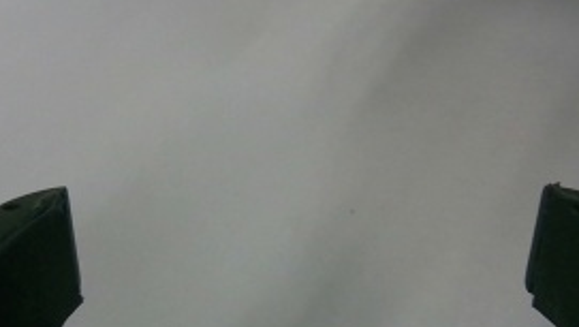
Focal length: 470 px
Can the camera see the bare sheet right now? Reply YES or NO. YES
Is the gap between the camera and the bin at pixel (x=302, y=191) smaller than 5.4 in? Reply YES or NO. I'd need a view that shows the bin, and this one doesn't.
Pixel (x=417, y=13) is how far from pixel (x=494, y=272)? About 6.1 in apart.
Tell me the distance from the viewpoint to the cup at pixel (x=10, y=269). I can't spot any cup.
